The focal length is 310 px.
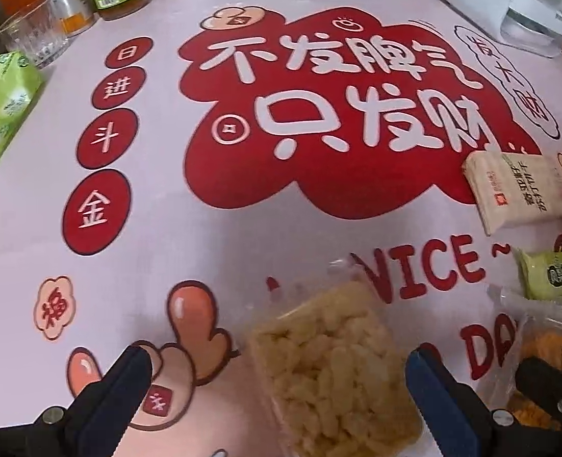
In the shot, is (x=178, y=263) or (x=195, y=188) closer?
(x=178, y=263)

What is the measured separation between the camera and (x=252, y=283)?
0.527 ft

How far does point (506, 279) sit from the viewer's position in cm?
16.6

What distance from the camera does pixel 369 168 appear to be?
19.7cm

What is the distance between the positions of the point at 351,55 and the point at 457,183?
0.156 meters

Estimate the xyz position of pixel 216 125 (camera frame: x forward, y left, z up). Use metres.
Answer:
(0.211, 0.045, 0.074)

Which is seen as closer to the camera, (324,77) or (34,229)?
(34,229)

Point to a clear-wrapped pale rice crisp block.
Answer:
(333,380)

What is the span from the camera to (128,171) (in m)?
0.193

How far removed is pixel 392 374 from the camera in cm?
11.2

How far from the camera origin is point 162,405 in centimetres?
13.0

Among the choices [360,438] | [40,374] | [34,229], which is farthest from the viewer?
[34,229]

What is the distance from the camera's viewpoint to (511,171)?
7.43 inches

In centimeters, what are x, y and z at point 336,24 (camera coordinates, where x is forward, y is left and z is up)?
(29.3, -6.2, 23.0)

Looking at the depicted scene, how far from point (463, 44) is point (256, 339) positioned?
0.425 meters

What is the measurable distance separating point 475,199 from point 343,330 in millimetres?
147

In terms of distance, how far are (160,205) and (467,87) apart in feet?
0.995

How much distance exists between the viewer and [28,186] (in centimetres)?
18.9
